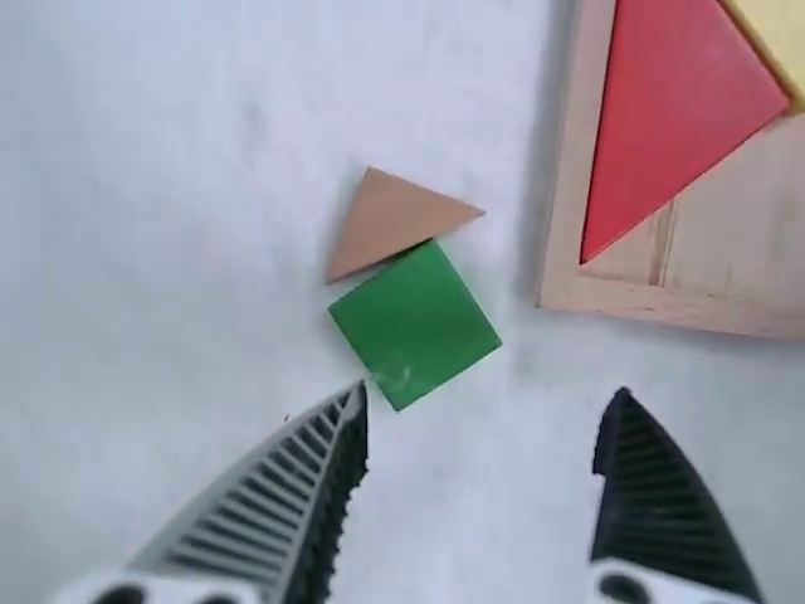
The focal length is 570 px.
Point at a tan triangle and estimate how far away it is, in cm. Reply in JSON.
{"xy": [396, 222], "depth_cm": 15.0}
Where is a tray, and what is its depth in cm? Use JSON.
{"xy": [567, 164], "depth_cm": 14.7}
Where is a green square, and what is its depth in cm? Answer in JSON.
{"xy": [415, 324], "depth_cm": 15.2}
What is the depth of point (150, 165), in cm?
16.0
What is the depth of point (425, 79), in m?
0.155
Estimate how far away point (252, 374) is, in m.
0.163
